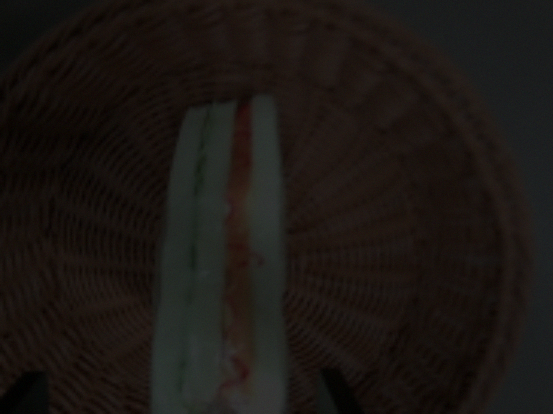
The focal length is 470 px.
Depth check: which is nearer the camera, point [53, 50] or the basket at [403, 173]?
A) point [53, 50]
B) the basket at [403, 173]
A)
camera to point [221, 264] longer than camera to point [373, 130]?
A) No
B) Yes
A)
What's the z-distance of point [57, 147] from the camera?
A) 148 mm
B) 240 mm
B)
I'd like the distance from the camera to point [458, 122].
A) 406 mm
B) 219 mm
B)
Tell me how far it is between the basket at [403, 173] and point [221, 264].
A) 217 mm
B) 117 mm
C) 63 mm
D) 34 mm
B)
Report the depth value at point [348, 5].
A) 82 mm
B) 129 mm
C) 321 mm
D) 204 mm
D)
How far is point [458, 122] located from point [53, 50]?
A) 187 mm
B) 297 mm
A)
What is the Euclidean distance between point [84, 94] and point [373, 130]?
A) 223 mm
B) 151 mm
B)
